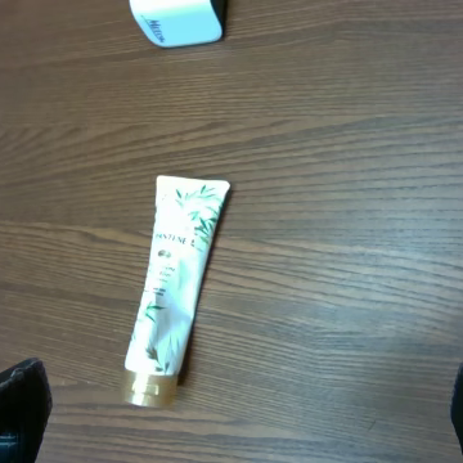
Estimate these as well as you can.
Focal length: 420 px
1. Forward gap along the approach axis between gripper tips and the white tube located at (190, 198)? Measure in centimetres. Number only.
30.6
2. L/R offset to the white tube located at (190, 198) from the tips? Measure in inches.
2.3 left
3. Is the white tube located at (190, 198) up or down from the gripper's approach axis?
down
